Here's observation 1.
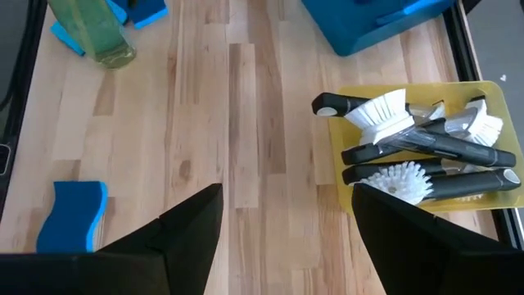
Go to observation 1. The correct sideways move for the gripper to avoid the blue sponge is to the right.
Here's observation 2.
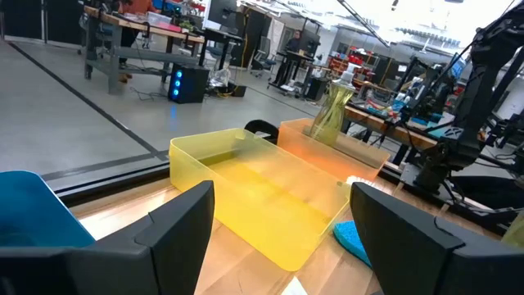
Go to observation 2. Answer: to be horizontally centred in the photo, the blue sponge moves left.
